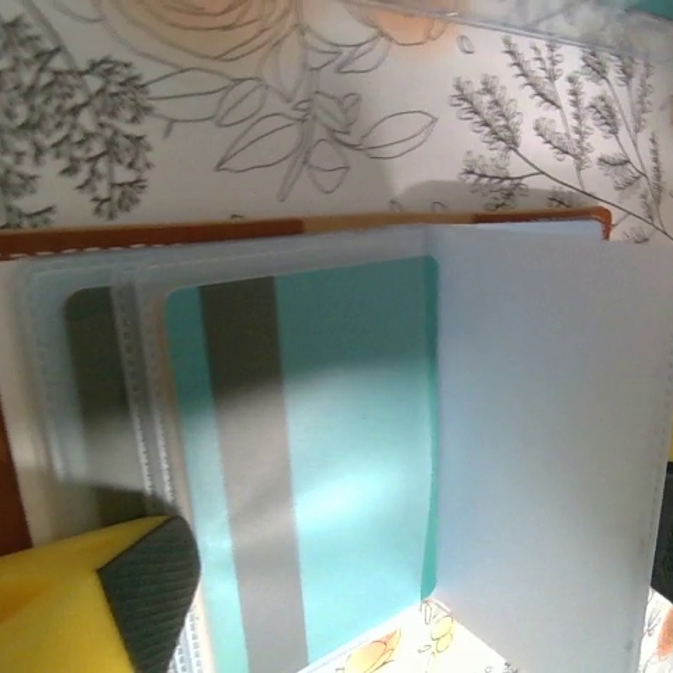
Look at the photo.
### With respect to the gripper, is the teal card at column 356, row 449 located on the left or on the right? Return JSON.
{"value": "left"}

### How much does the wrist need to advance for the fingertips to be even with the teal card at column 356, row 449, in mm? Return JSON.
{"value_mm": 24}

